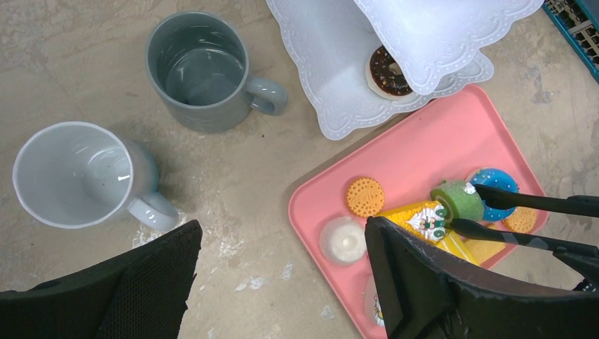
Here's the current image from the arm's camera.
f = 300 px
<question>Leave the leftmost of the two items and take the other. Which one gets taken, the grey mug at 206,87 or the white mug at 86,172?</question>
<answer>the grey mug</answer>
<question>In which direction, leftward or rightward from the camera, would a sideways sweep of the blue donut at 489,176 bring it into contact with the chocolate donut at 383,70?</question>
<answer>leftward</answer>
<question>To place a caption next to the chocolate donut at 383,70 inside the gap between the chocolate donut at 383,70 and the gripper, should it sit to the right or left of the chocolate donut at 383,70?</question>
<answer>left</answer>
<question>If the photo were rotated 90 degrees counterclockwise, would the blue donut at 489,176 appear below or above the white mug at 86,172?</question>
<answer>above</answer>
